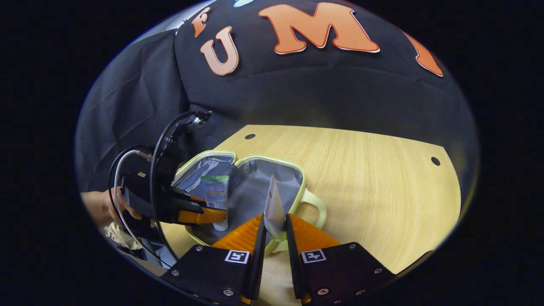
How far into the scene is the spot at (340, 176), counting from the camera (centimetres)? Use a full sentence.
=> The spot at (340, 176) sits 34.1 centimetres from the camera.
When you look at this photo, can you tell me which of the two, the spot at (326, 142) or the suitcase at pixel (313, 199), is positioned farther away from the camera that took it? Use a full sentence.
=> Seen from the camera, of the spot at (326, 142) and the suitcase at pixel (313, 199) the further one is the spot at (326, 142).
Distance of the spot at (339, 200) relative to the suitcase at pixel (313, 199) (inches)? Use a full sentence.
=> Measured point to point, the suitcase at pixel (313, 199) and the spot at (339, 200) are 3.3 inches apart.
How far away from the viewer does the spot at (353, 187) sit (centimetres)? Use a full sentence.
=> Relative to the camera, the spot at (353, 187) sits at a depth of 30.1 centimetres.
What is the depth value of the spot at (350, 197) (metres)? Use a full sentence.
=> The spot at (350, 197) appears at a camera distance of 0.280 metres.
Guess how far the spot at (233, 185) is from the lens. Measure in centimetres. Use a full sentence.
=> From the viewpoint of this photo, the spot at (233, 185) is 35.0 centimetres away.
